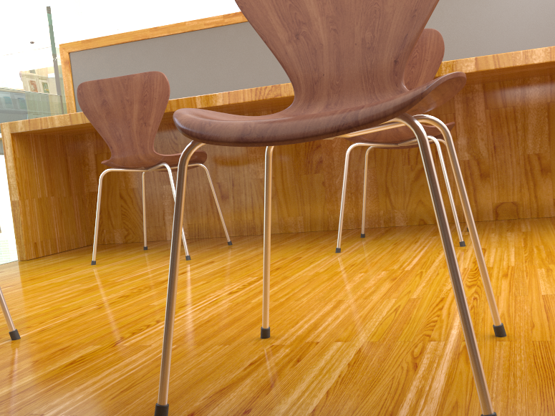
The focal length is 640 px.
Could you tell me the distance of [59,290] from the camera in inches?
76.2

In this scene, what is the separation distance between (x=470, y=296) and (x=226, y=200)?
5.94ft

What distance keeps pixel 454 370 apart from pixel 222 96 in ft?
5.78

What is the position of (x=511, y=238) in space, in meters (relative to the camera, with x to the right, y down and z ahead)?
(0.76, 0.10, 2.02)

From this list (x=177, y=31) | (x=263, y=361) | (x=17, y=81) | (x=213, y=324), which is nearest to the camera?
(x=263, y=361)

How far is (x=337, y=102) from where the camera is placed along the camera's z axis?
1.01m

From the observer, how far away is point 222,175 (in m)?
2.97

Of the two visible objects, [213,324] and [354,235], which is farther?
[354,235]

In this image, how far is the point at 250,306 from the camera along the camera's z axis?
4.69ft

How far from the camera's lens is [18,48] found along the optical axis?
1120cm

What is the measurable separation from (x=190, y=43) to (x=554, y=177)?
173 cm

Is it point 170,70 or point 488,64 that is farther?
point 170,70

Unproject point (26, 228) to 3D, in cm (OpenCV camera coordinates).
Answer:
(-110, 9, 286)

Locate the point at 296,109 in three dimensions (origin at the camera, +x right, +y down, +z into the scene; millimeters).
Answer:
(32, -160, 1036)

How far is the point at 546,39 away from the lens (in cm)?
247

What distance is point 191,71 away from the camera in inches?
119

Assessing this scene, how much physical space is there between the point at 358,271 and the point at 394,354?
2.45ft

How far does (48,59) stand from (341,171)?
459cm

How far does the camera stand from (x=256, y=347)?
3.58 feet

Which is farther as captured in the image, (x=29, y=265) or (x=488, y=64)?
(x=29, y=265)

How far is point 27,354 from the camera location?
1215 mm

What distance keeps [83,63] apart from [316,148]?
1.31 m

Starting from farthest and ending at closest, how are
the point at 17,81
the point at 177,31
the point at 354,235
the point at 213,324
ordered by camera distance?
1. the point at 17,81
2. the point at 177,31
3. the point at 354,235
4. the point at 213,324
